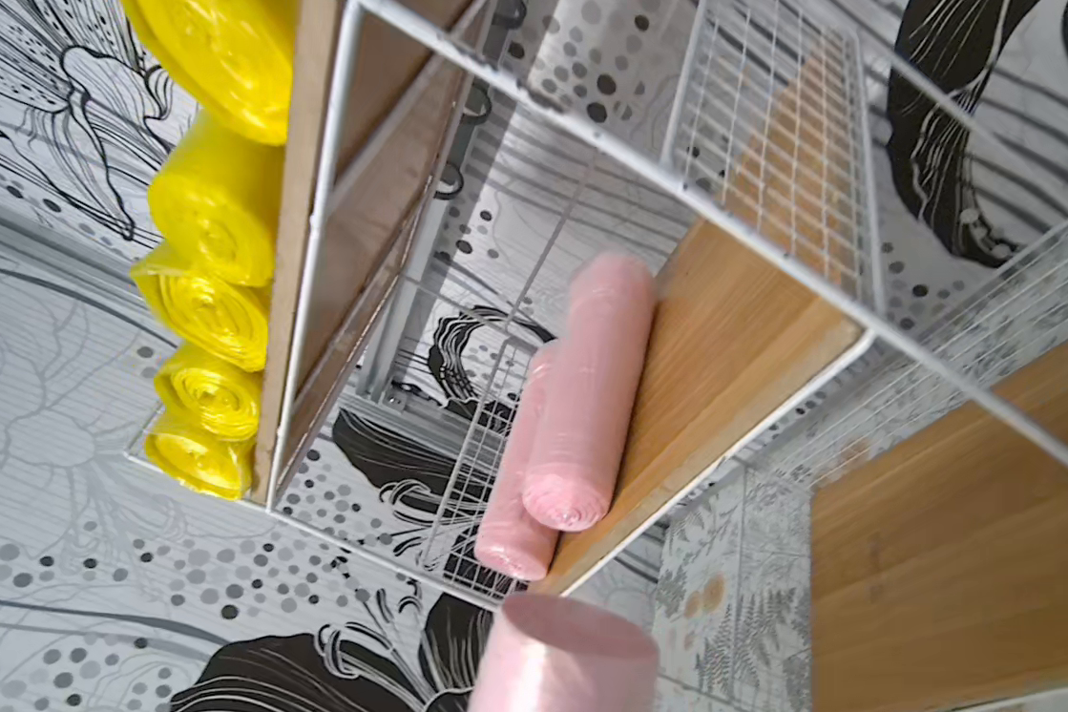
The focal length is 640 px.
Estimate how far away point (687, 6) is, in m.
0.435
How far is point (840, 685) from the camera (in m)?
0.465
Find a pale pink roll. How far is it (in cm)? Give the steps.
Location: (592, 387)
Edge pixels: (559, 529), (624, 255)
Apparent span = sqrt((624 - 559)^2 + (529 - 255)^2) = 282 px
Actual span: about 15.7 cm
Depth = focal length * actual span / apparent span = 640 * 15.7 / 282 = 35.6 cm
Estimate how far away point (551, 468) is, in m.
0.311
